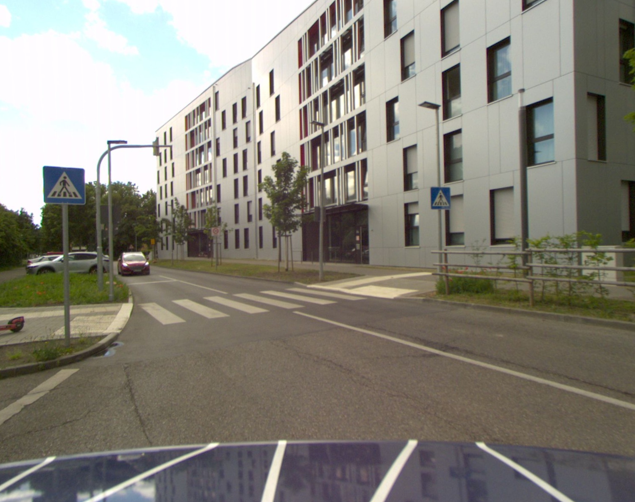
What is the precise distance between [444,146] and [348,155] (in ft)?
25.4

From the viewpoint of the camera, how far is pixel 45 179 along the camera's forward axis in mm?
5615

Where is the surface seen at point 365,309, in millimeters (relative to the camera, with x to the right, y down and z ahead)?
(1107, 1435, 9618)

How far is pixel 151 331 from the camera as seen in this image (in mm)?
7858

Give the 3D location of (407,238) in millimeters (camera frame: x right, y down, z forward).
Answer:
(4461, -628, 20338)

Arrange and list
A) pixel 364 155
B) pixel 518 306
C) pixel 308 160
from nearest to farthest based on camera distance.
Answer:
pixel 518 306 → pixel 364 155 → pixel 308 160

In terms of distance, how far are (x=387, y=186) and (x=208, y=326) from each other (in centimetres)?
1536

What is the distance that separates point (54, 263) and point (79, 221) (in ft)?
68.6

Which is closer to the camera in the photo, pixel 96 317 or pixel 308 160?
pixel 96 317

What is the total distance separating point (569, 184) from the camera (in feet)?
43.8

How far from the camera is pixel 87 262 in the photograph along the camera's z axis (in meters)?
22.2

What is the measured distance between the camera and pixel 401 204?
20.3m

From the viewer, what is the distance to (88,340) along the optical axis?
691 cm

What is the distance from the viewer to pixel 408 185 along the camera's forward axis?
20.2 metres

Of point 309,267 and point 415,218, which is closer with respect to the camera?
point 415,218

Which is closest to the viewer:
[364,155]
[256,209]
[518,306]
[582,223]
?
[518,306]

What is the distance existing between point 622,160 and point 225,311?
1445 centimetres

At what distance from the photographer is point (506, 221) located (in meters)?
15.6

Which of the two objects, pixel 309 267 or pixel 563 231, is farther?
pixel 309 267

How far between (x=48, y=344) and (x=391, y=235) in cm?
1707

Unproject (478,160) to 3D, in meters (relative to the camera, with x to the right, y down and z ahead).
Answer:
(6.41, -3.66, 16.27)

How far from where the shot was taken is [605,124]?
13974 millimetres

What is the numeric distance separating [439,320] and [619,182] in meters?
10.6
